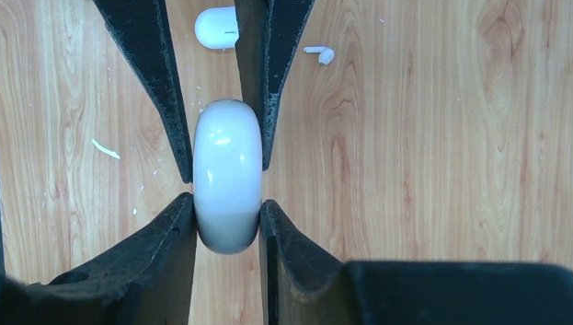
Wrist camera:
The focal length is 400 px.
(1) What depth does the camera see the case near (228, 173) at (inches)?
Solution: around 4.8in
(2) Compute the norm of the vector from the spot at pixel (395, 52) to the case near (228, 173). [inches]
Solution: around 14.7in
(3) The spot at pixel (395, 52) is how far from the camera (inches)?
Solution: around 17.6in
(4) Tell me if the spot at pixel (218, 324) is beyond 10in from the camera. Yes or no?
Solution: yes
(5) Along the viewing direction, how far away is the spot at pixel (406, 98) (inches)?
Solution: around 17.9in
